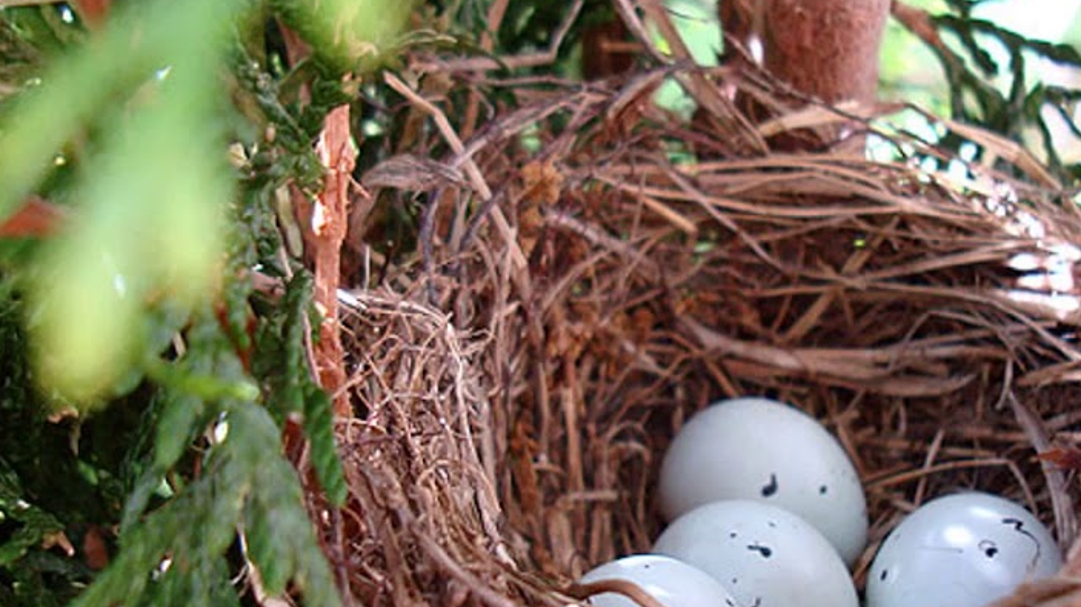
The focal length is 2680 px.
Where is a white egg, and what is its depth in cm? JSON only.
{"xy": [766, 469], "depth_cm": 27.1}
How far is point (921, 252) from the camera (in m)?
0.28
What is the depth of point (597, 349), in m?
0.28
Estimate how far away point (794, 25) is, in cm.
27.6
